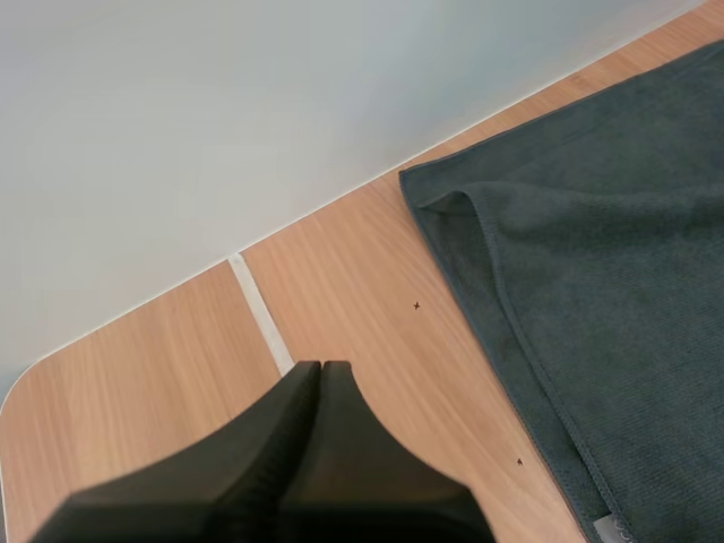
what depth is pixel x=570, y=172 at about 34.2 centimetres
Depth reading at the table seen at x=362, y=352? about 31.1 centimetres
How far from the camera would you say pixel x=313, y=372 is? about 11.4 centimetres
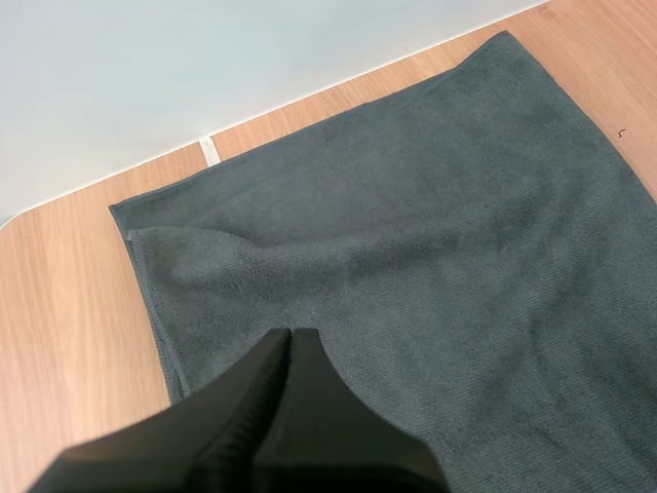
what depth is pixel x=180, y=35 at about 26.4 centimetres
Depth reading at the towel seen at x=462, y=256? about 29.2 centimetres
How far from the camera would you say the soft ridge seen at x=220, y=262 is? about 30.6 centimetres
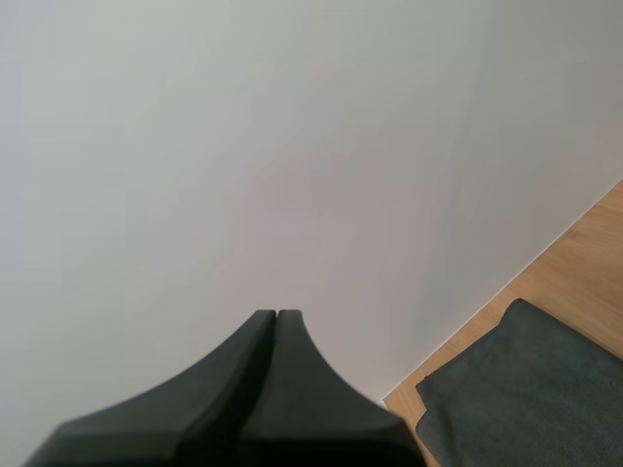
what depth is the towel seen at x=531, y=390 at about 39.3 centimetres
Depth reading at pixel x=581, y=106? about 41.6 centimetres
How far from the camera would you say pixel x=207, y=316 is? about 41.0 centimetres
